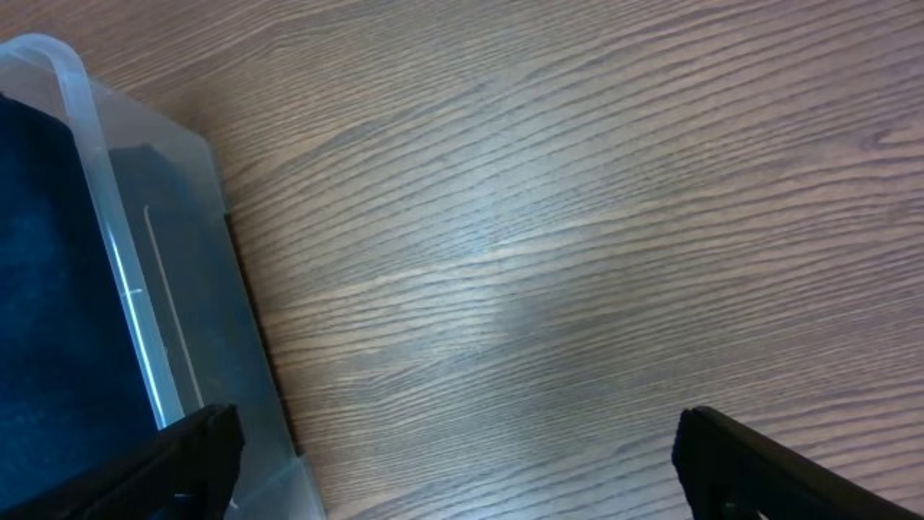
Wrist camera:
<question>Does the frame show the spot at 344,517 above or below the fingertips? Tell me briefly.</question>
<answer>The spot at 344,517 appears below the fingertips in the frame.</answer>
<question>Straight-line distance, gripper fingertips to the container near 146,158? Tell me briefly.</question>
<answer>Approximately 29.7 centimeters.</answer>
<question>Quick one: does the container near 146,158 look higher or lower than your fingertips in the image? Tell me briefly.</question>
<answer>The container near 146,158 is higher in the image.</answer>
